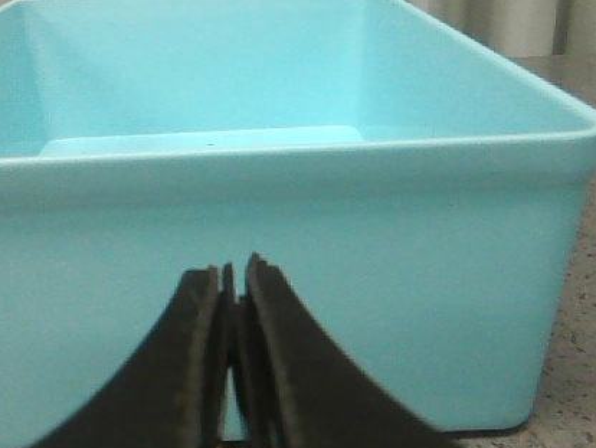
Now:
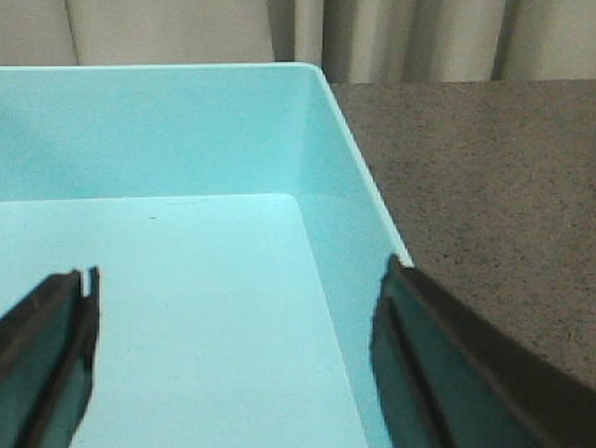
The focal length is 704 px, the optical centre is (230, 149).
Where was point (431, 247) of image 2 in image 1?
hidden
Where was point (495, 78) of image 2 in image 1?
[558, 58]
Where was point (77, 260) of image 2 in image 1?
hidden
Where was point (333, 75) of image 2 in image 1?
hidden
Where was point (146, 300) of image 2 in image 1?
hidden
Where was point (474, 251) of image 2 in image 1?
hidden
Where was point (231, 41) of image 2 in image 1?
hidden
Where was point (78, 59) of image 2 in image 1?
hidden
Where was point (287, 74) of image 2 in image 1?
out of view
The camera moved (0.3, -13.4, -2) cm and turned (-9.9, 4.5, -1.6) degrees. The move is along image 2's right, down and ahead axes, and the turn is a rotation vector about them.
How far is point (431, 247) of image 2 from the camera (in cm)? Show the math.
Same point in image 1: hidden, so can't triangulate
Depth ≈ 47.7 cm
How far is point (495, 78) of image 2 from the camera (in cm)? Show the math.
Same point in image 1: (558, 58)
Lens distortion: small
Corrected for the turn = (558, 58) rotated by (9.9, -4.5, 1.6) degrees = (507, -56)
Parallax in y = -56 - 78 = -134 px
Pixels from centre = -56 - 149 = -205 px
Depth = (focal length × move down - pixels from centre × move ahead) / parallax = (704 × (-13.4) - (-205) × (-2)) / (-134) = (-9433.6 - 410) / (-134) = -9843.6 / (-134) = 73.5 cm
